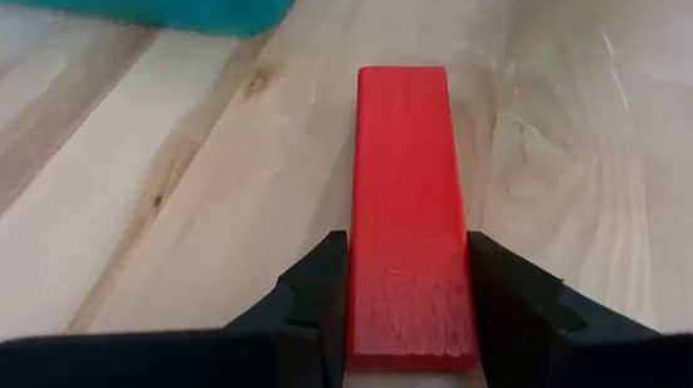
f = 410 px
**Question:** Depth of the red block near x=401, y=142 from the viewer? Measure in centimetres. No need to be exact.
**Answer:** Depth: 11cm.

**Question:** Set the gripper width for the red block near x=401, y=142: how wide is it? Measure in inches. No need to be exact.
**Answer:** That'd be about 1in.

